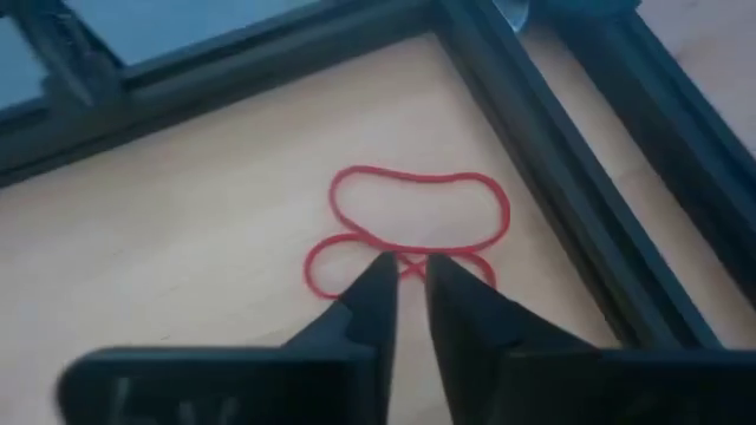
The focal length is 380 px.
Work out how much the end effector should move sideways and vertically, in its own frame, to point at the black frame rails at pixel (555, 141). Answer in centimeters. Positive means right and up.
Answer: [5.6, 3.0]
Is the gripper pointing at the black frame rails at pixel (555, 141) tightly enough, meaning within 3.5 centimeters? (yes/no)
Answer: No.
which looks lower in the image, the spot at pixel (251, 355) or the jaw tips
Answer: The spot at pixel (251, 355).
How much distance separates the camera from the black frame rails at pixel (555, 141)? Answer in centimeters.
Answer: 14.3
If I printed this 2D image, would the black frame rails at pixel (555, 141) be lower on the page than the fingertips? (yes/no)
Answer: No.
